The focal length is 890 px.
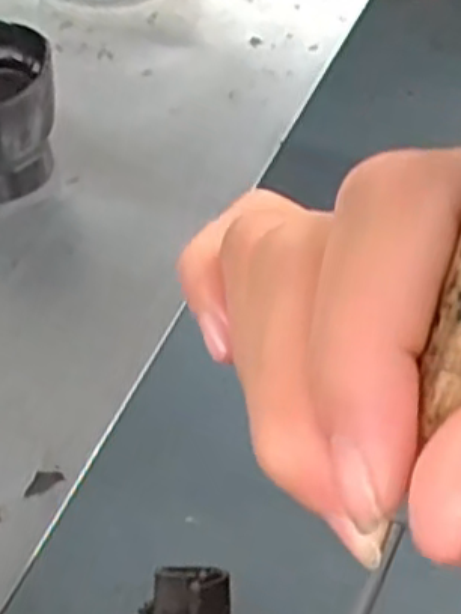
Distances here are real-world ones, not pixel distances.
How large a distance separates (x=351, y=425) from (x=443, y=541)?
0.02 meters

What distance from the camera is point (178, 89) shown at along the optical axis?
0.42 m

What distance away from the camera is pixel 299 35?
17.49 inches

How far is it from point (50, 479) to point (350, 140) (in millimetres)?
1598

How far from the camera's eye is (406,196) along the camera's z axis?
114mm

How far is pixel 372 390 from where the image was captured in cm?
11.0

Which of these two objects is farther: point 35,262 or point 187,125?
point 187,125

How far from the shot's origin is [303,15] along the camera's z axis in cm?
45.5

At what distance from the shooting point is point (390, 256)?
112mm

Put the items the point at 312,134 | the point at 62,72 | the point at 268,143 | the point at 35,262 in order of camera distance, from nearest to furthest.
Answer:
the point at 35,262 < the point at 268,143 < the point at 62,72 < the point at 312,134

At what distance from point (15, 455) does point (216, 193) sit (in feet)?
0.47

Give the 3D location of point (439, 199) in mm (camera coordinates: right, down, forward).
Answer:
(27, -14, 112)

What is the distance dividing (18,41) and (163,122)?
6.9cm

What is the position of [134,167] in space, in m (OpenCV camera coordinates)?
(-0.040, -0.059, 0.387)

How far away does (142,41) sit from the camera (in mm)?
446

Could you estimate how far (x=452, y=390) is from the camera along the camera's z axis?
0.367 ft

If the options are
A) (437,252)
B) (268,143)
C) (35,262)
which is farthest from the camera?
(268,143)

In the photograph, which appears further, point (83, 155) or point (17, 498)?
point (83, 155)

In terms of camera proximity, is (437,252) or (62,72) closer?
(437,252)

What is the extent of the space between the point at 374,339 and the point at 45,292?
243 mm

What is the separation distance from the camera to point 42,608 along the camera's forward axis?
1.14 m

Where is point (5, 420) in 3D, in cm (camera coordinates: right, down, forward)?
(-7.4, 3.8, 29.6)

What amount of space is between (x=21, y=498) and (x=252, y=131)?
0.20 meters
